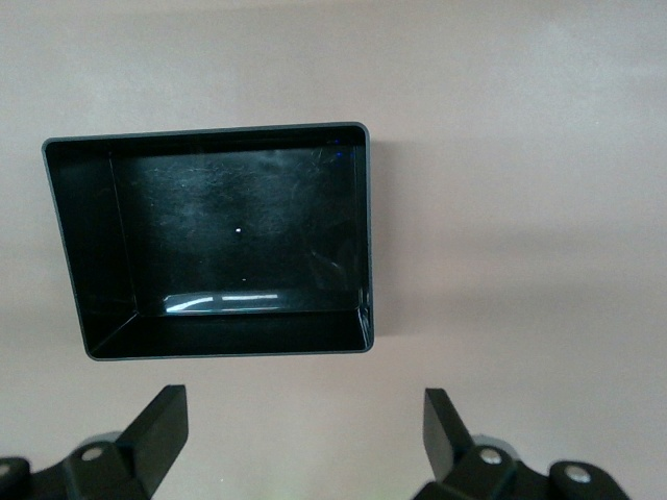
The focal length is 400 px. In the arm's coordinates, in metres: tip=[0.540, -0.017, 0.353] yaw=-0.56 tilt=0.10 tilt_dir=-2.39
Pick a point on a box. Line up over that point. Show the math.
Box: at (214, 242)
Going straight down, the gripper lands at: (332, 238)
Error right in the image ≈ -0.152 m
Error up in the image ≈ -0.004 m
Image right, in the arm's axes = (cos(yaw), sin(yaw)) = (cos(-0.56), sin(-0.56)) = (0.847, -0.531)
Image up, in the arm's axes = (-sin(yaw), cos(yaw)) = (0.531, 0.847)
Move = error right · image right + error up · image up = -0.152 · (0.847, -0.531) + (-0.004) · (0.531, 0.847) = (-0.131, 0.077) m
New position = tip + move = (0.540, -0.017) + (-0.131, 0.077) = (0.409, 0.060) m
Distance to move = √((-0.131)² + 0.077²) = 0.152 m
Lined up before the move (within 0.02 m)? 0.152 ≥ 0.02, so no
